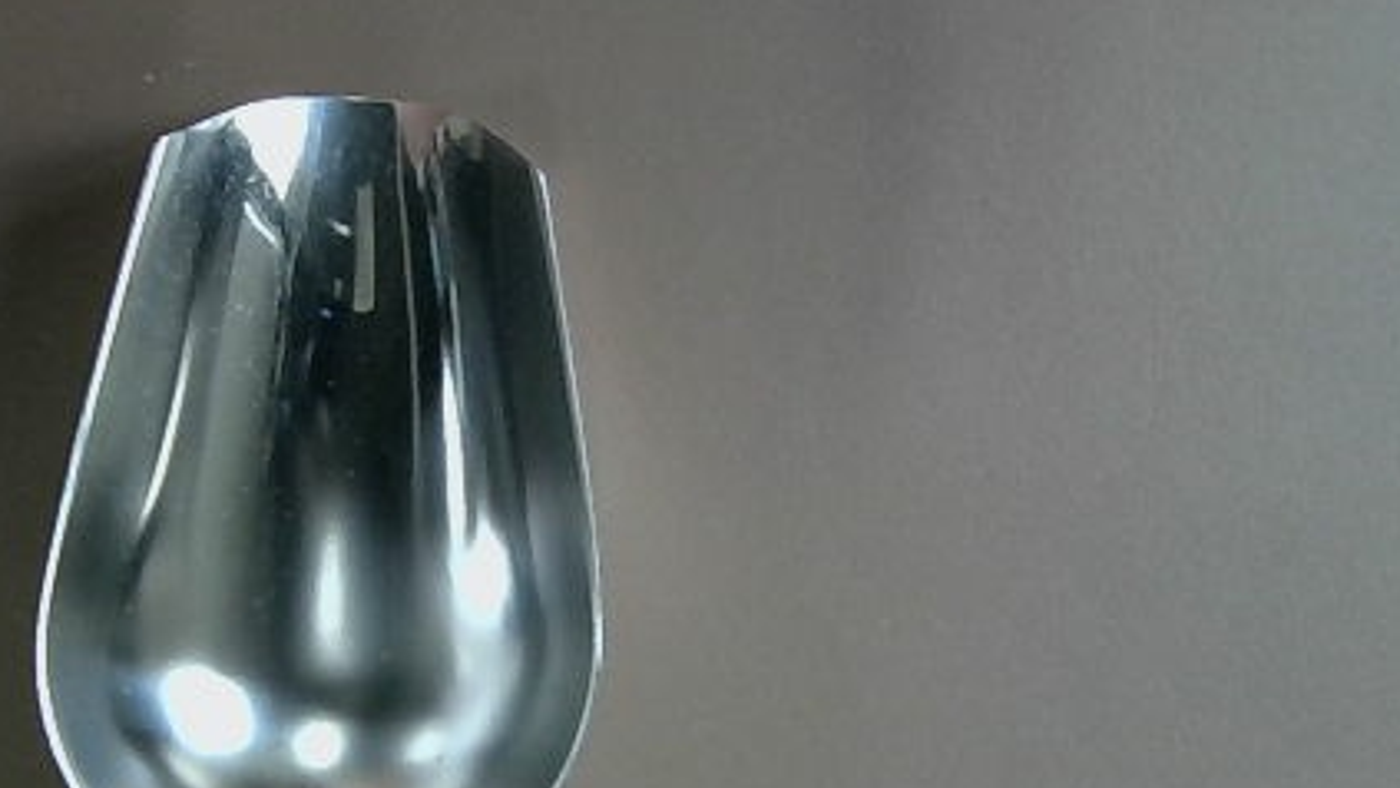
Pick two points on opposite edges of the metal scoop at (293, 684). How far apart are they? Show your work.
Physical span ≈ 9.5 cm
Endpoints: (38, 633), (573, 740)
Span in pixels = √((573 - 38)² + (740 - 633)²) = 546 px
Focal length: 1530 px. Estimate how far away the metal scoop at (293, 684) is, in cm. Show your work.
Depth = focal length × physical span / span in pixels = 1530 × 9.5 / 546 = 26.6 cm
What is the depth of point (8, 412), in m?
0.301
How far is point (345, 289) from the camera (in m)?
0.283
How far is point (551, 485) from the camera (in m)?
0.271
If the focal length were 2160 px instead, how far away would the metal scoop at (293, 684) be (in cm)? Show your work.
Depth = focal length × physical span / span in pixels = 2160 × 9.5 / 546 = 37.6 cm
